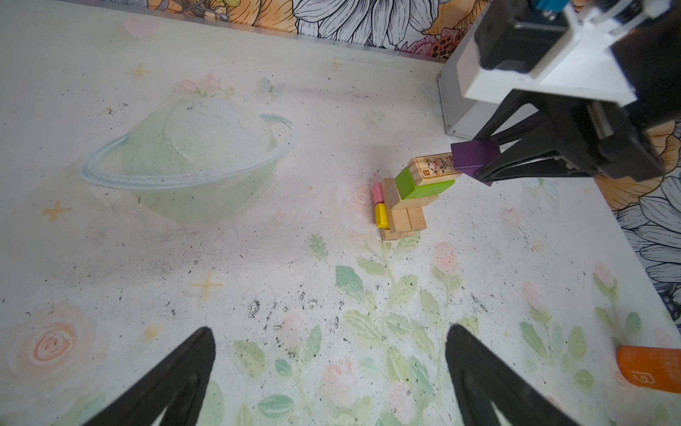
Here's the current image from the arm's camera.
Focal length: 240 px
Measured in 3D, the distance from the green block seen at x=421, y=191 to the tower seen at x=405, y=218 is 0.052 metres.
Relative to the camera, the yellow block seen at x=381, y=216 sits at a depth of 0.337 metres.
In camera coordinates, the pink block seen at x=378, y=192 has a depth of 0.351 metres.
The difference in camera distance, the cow block seen at x=435, y=168 minus the purple block seen at x=474, y=159, is 0.040 metres.
The actual distance between the cow block seen at x=435, y=168 and the purple block seen at x=474, y=159 is close to 0.045 metres.
The extra depth of the tower seen at x=405, y=218 over the point at x=291, y=372 is 0.059 metres.
Comparing the green block seen at x=421, y=191 with the point at x=131, y=391, the object at greater depth is the green block seen at x=421, y=191.
